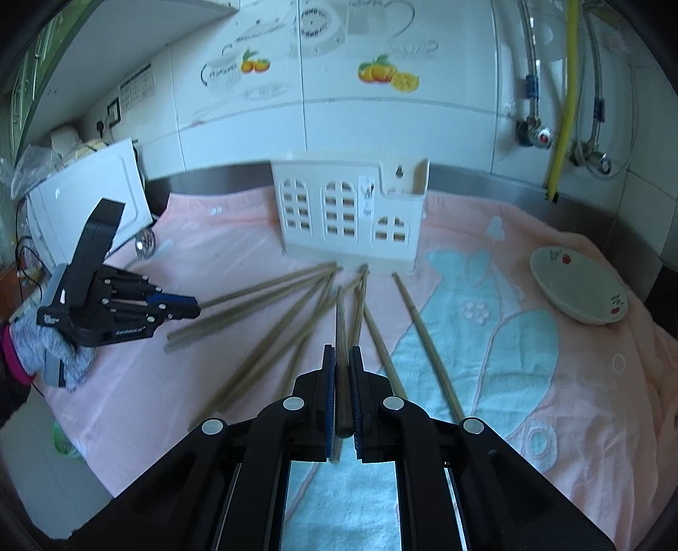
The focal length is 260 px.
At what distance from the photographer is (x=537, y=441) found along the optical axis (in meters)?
0.14

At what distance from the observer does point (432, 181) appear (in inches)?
14.89

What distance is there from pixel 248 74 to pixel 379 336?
1.649ft

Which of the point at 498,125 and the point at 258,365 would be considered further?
the point at 498,125

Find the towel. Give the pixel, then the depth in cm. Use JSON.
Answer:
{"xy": [550, 382], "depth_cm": 17.9}

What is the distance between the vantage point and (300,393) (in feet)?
0.28

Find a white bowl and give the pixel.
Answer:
[580, 284]

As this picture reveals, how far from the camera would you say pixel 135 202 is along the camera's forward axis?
46.7cm

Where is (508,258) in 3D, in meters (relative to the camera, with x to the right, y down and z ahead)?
(0.270, -0.047, 0.348)

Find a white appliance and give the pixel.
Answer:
(89, 199)

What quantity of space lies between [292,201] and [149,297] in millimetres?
207

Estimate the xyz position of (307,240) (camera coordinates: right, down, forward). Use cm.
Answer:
(-4.1, -6.4, 34.3)

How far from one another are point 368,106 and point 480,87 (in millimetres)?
191

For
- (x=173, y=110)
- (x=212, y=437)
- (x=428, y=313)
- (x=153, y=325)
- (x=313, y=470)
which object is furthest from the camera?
(x=173, y=110)

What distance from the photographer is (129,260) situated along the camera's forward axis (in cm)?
39.8

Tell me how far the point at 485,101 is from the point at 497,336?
0.36 metres

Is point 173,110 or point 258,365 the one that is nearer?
point 258,365

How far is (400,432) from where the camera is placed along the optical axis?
0.07m

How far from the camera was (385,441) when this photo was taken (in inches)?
2.65

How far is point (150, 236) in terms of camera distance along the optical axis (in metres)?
0.40

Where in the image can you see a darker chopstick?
(340, 339)
